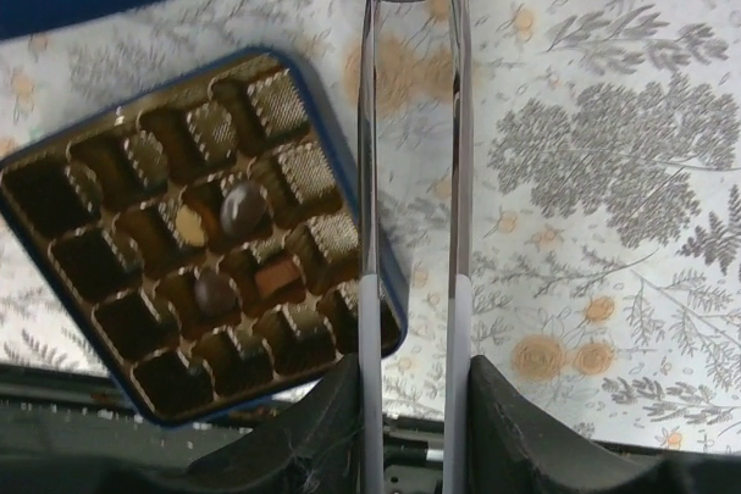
[INFO] the chocolate near x=242, y=212 forward separation from the fingertips along the approach axis (cm): 16
[INFO] the chocolate near x=242, y=212 lateral offset from jaws (cm; count right as positive): -10
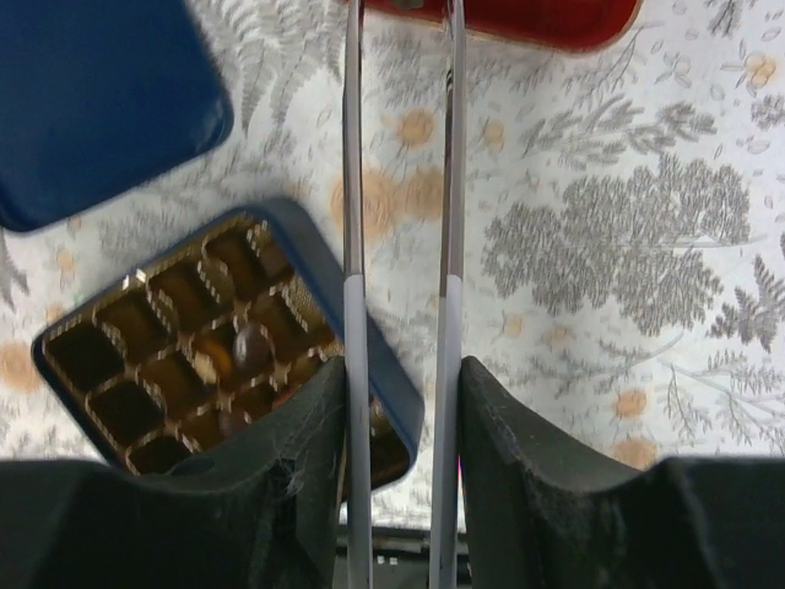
[INFO] the red tray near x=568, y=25 forward separation from the fingertips along the approach axis (cm): 22
[INFO] the red tray lateral offset from jaws (cm; count right as positive): 9
